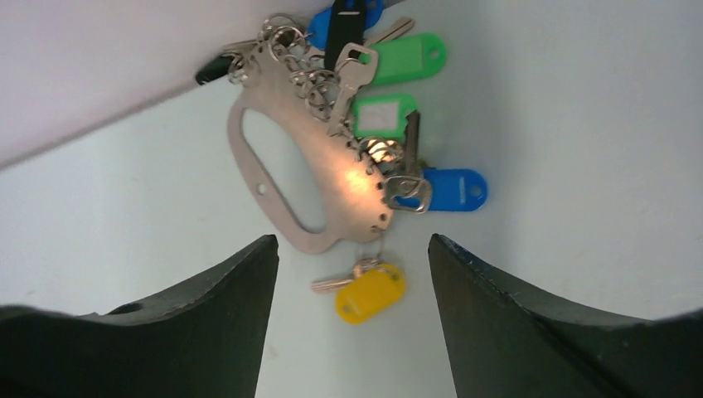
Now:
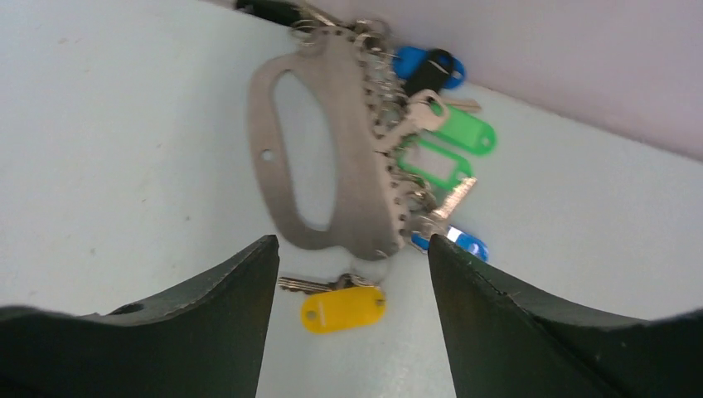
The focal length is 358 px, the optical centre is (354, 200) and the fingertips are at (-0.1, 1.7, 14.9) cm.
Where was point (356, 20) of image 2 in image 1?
[265, 29]
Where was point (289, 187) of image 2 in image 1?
[286, 205]
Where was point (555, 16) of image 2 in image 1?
out of view
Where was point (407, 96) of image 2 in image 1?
[332, 65]
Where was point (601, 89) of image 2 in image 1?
out of view
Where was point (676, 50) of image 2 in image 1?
out of view
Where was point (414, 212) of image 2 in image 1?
[388, 174]
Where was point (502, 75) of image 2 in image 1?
out of view
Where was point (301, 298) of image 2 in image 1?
[332, 295]
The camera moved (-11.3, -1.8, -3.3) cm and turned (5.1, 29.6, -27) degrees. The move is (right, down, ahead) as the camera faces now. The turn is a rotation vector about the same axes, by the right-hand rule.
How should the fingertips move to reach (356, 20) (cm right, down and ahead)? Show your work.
In image 1: (265, 29)
Lens distortion: small
With the camera's turn undone = (265, 29) rotated by (-5.1, -29.6, 27) degrees = (148, -41)
Shift in x = 148 − 356 = -208 px
Pixels from centre = 148 − 354 = -206 px
Depth = (focal length × move right − pixels from centre × move ahead) / shift = (358 × (-11.3) − (-206) × (-3.3)) / (-208) = (-4045.4 − 679.8) / (-208) = -4725.2 / (-208) = 22.7 cm
Right of the camera = (x − centre x) × depth / focal length = (356 − 354) × 22.7 / 358 = 0.1 cm
Down from the camera = (y − centre y) × depth / focal length = (20 − 200) × 22.7 / 358 = -11.4 cm
Offset = (right, down, depth) − fingertips = (0.1, -11.4, 22.7) − (-0.1, 1.7, 14.9) = (0.2, -13.1, 7.8) cm
Between the fingers? no
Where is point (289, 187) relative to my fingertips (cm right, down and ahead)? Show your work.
In image 1: (286, 205)
Lens distortion: small
With the camera's turn undone = (286, 205) rotated by (-5.1, -29.6, 27) degrees = (57, 150)
Shift in x = 57 − 289 = -232 px
Pixels from centre = 57 − 354 = -297 px
Depth = (focal length × move right − pixels from centre × move ahead) / shift = (358 × (-11.3) − (-297) × (-3.3)) / (-232) = (-4045.4 − 980.1) / (-232) = -5025.5 / (-232) = 21.7 cm
Right of the camera = (x − centre x) × depth / focal length = (289 − 354) × 21.7 / 358 = -3.9 cm
Down from the camera = (y − centre y) × depth / focal length = (187 − 200) × 21.7 / 358 = -0.8 cm
Offset = (right, down, depth) − fingertips = (-3.9, -0.8, 21.7) − (-0.1, 1.7, 14.9) = (-3.8, -2.5, 6.8) cm
Between the fingers? no
